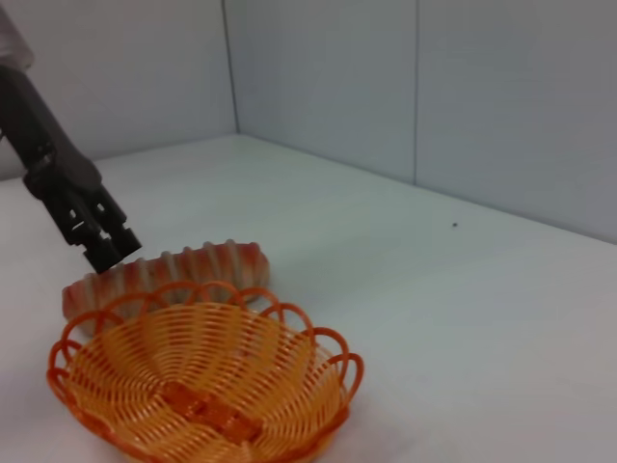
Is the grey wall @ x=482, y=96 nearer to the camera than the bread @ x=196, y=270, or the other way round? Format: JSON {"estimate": "bread"}
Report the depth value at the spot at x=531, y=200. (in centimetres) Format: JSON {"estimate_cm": 53.7}
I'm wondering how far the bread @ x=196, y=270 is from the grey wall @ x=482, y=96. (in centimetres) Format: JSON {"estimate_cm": 31.4}
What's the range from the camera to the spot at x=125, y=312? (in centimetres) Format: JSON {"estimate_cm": 37.9}
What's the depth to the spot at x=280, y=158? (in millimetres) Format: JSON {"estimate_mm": 819}
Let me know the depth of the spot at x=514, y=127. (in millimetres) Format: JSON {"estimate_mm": 529}
